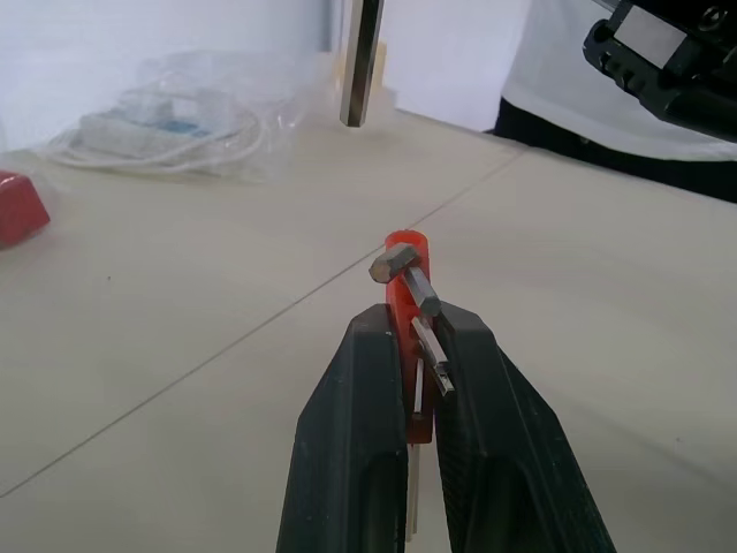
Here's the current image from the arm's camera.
### Distance of the surface at (9, 183) from the lens?
It's about 327 mm away.

### Let me know the depth of the hex key holder at (404, 259).
The camera is 86 mm from the hex key holder at (404, 259).

### So how far away from us is the surface at (234, 330) in this picture?
Close to 278 mm.

### How far away does the surface at (82, 427) sit from the point where this was shot?
212 mm.

